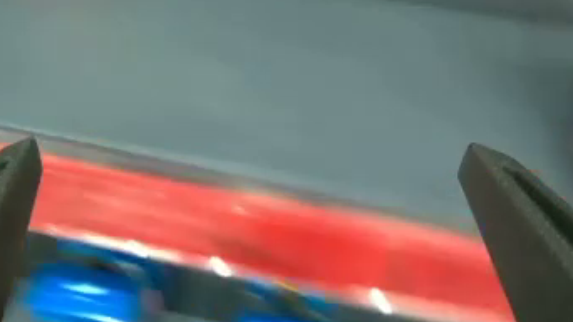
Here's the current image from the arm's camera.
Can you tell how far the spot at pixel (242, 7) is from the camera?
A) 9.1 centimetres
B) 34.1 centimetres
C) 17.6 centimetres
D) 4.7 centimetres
B)
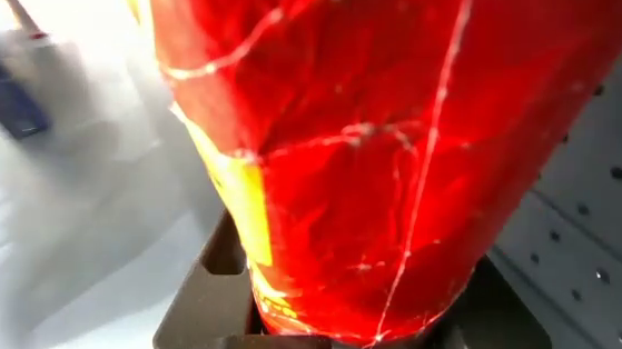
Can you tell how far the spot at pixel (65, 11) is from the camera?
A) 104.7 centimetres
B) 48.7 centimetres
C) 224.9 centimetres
B)
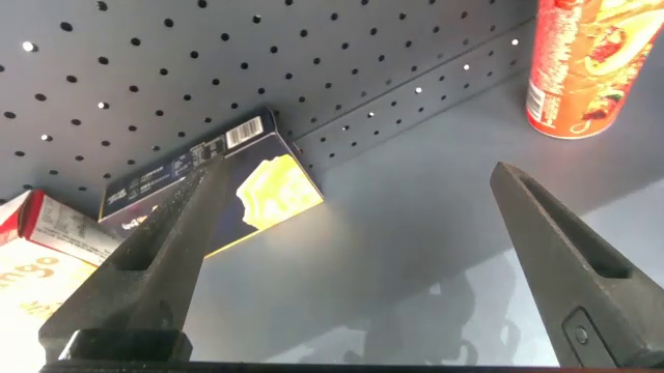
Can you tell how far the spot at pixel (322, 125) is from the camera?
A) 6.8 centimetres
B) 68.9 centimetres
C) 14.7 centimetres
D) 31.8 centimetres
D)
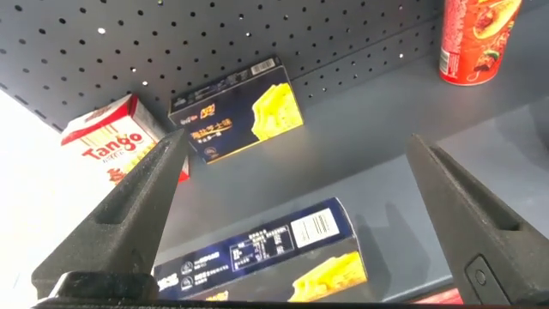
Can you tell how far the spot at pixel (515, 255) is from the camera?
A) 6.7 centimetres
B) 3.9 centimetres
A)
